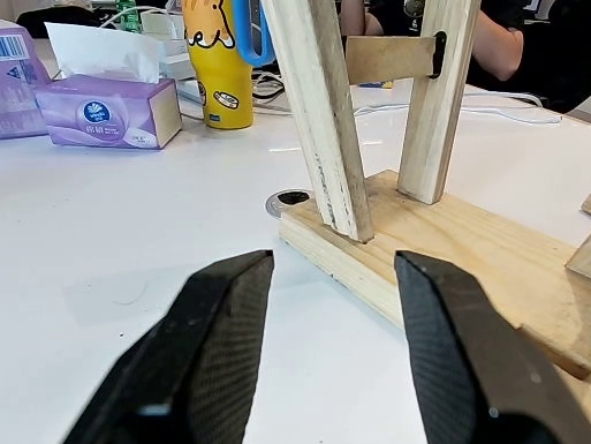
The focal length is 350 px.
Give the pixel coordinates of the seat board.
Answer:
[471,268]

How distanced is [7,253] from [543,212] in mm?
443

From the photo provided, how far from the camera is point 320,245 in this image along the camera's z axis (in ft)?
0.777

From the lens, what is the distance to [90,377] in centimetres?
17.8

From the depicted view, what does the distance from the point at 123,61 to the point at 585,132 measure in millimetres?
679

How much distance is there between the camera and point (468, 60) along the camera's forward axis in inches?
9.83

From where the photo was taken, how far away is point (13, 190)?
13.49 inches

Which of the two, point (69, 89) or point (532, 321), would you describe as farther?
point (69, 89)

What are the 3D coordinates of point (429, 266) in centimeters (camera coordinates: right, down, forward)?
(3.2, 1.1, 8.0)

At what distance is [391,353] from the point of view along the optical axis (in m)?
0.184

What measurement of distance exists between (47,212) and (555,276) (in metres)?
0.382

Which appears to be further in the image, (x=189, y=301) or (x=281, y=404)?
(x=281, y=404)

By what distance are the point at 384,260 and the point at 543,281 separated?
3.79 inches

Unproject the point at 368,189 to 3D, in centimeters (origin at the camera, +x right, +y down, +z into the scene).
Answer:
(6.3, -2.8, 29.6)

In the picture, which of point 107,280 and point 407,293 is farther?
point 107,280

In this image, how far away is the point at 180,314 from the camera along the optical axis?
2.58 inches

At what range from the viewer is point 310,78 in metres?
0.177

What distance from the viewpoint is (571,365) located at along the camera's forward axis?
0.499 feet
